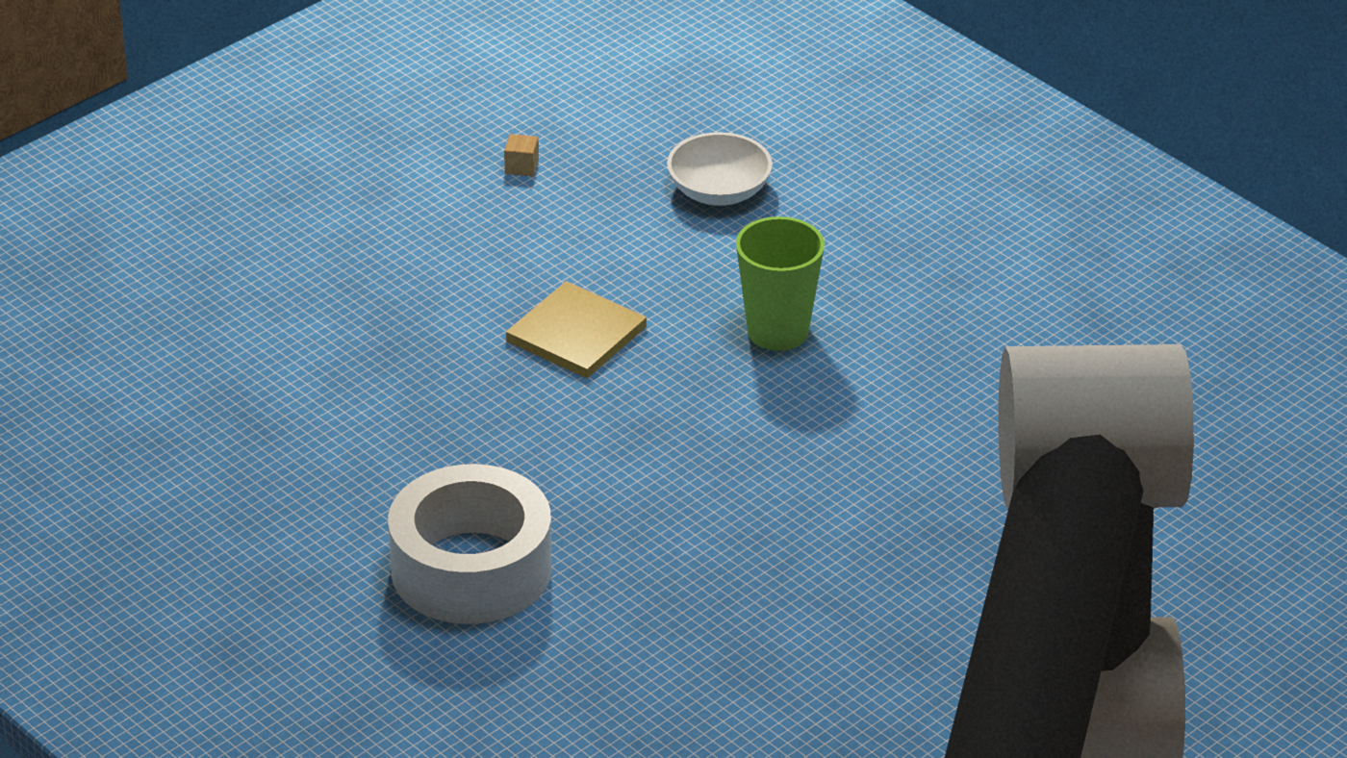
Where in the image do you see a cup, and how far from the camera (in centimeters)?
(779,279), 287.6 centimeters

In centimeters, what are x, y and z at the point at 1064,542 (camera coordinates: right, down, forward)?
(22.8, 9.5, 230.0)

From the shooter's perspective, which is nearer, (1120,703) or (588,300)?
(1120,703)

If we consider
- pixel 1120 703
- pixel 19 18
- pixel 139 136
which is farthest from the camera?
pixel 19 18

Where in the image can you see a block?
(521, 155)

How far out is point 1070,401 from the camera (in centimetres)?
234.4

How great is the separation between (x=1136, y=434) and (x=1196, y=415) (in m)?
0.541

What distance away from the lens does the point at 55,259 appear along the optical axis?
3.012 metres

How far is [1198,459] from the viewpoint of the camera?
2.835 meters

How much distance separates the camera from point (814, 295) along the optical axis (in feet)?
9.555

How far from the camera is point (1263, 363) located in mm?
2919

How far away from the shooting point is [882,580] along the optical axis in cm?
273.5

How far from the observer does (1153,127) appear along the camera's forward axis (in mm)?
4243

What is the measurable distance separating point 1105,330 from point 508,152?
0.492 m

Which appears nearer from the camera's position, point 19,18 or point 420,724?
point 420,724

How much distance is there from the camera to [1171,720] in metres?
2.390

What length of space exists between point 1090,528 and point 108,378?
892 millimetres

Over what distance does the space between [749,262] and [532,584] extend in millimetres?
322

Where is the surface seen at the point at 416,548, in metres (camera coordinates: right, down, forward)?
(-0.175, 0.116, 2.687)
